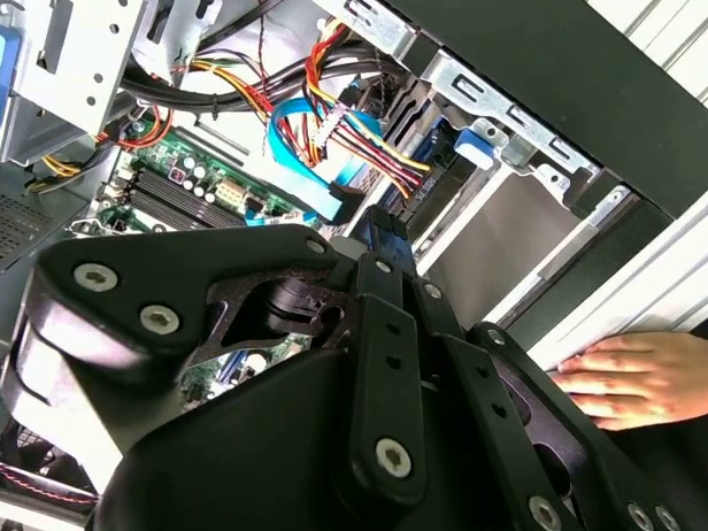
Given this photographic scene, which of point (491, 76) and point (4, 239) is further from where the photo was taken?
point (4, 239)

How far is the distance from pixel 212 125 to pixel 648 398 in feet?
1.419

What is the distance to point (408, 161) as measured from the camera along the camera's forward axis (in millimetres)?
192

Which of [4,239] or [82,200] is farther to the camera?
[82,200]

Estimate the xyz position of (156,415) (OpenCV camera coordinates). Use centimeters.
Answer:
(-3.1, 2.3, 7.0)

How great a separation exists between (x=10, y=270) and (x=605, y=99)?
33.7 centimetres

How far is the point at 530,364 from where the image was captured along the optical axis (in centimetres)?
11.8

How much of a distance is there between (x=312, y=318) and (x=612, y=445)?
0.073 m

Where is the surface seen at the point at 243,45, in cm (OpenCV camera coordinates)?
(-7.6, -15.0, 30.7)

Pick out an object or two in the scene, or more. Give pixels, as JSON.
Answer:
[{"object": "blue ribbon cable", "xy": [307, 189]}]

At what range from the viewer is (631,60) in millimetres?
157

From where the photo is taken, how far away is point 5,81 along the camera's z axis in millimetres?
168

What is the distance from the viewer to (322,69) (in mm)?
253

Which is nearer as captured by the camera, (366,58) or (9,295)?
(366,58)

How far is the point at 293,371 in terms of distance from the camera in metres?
0.081

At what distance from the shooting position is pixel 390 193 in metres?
0.211

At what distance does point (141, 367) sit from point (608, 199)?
0.621 feet

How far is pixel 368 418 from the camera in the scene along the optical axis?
0.226ft
